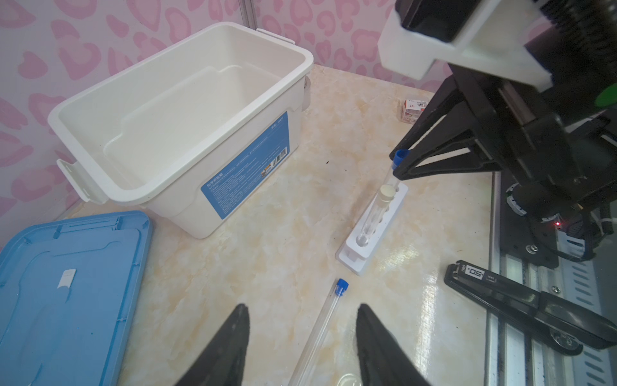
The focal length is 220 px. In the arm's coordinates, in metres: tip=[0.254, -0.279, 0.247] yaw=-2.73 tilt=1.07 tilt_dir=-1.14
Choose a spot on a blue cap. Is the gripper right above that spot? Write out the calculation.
Blue cap: at (341, 286)
Going straight down, the gripper lands at: (307, 340)
Error right in the image ≈ 0.051 m
Error up in the image ≈ 0.060 m
Image right, in the arm's axes = (cos(yaw), sin(yaw)) = (cos(-2.73), sin(-2.73)) = (-0.916, -0.400)
Image up, in the arm's axes = (-sin(yaw), cos(yaw)) = (0.400, -0.916)
Move = error right * image right + error up * image up = 0.051 * (-0.916, -0.400) + 0.060 * (0.400, -0.916) = (-0.023, -0.075) m
Target = tip + move = (0.254, -0.279) + (-0.023, -0.075) = (0.231, -0.354) m
Length of the move = sqrt((-0.023)^2 + (-0.075)^2) = 0.078 m
Lined up (within 0.02 m)? 0.078 >= 0.02, so no
